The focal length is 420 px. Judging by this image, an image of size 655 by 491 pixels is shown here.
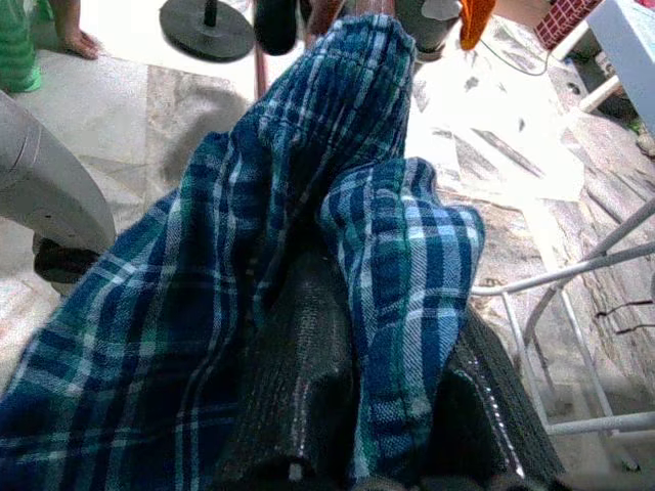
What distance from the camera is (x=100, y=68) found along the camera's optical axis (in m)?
1.10

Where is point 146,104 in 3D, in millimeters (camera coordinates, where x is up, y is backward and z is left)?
(364, -1096, 482)

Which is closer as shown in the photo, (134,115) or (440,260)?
(440,260)

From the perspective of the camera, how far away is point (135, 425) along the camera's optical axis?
70 millimetres

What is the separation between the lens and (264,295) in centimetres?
8.2

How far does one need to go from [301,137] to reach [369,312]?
0.136 ft

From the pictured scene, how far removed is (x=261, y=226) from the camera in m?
0.08

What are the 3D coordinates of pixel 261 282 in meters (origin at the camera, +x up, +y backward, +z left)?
(-0.008, -0.082, 0.013)

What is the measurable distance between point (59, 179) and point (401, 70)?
396 millimetres

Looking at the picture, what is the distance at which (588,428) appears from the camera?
0.84 meters

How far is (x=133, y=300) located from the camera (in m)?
0.07

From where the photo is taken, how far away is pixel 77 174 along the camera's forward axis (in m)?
0.41

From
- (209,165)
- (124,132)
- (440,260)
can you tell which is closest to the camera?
(440,260)

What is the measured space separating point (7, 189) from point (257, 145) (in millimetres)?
361

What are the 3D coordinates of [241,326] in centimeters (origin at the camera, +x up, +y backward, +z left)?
(-1.7, -8.0, 1.7)

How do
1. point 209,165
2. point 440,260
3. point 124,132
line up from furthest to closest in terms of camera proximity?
point 124,132, point 209,165, point 440,260

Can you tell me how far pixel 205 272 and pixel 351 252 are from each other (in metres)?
0.03

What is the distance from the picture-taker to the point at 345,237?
0.07 m

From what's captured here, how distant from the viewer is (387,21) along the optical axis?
0.09m

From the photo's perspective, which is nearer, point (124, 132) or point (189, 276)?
point (189, 276)

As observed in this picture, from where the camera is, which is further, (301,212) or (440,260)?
(301,212)

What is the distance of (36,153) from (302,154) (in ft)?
1.15
